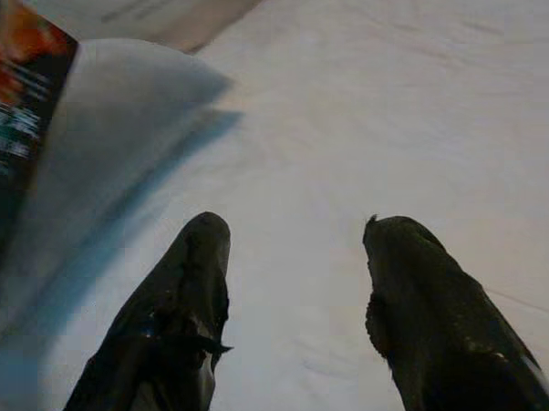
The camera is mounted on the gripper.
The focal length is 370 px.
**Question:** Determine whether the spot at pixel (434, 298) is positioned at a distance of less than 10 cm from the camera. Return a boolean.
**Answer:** true

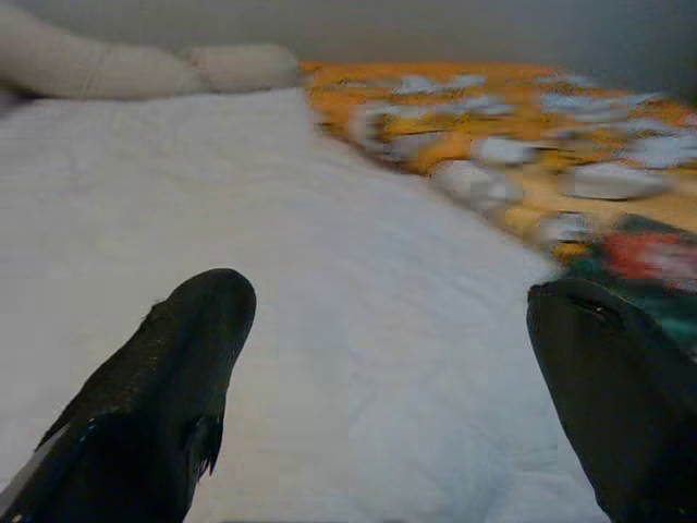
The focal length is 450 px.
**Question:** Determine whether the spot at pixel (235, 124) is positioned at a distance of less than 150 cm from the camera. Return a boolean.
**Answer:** true

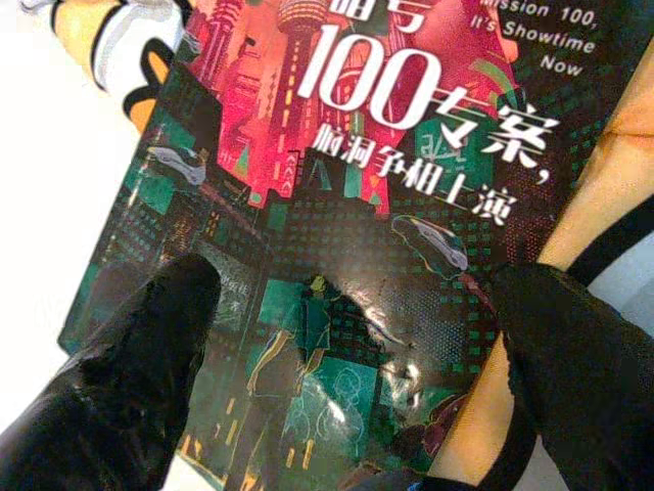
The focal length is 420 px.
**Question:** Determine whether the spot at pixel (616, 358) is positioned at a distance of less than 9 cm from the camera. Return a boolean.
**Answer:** true

